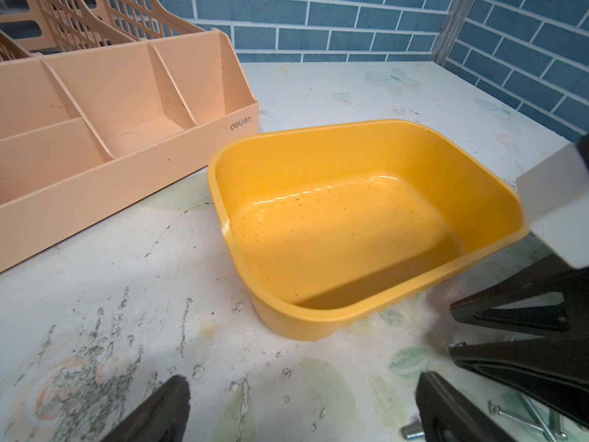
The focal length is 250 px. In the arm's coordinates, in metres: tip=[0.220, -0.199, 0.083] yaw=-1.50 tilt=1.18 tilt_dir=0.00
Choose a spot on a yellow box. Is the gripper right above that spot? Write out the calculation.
Yellow box: at (359, 210)
Where the gripper would land: (283, 407)
Offset right in the picture ≈ 0.073 m
Offset up in the picture ≈ 0.166 m
Picture right, in the arm's axes = (cos(yaw), sin(yaw)) = (cos(-1.50), sin(-1.50)) = (0.071, -0.997)
Picture up, in the arm's axes = (-sin(yaw), cos(yaw)) = (0.997, 0.071)
Move = offset right × picture right + offset up × picture up = 0.073 × (0.071, -0.997) + 0.166 × (0.997, 0.071) = (0.171, -0.061) m
Target = tip + move = (0.220, -0.199) + (0.171, -0.061) = (0.391, -0.260) m
Distance to move = √(0.171² + (-0.061)²) = 0.182 m
Lined up (within 0.02 m)? 0.182 ≥ 0.02, so no
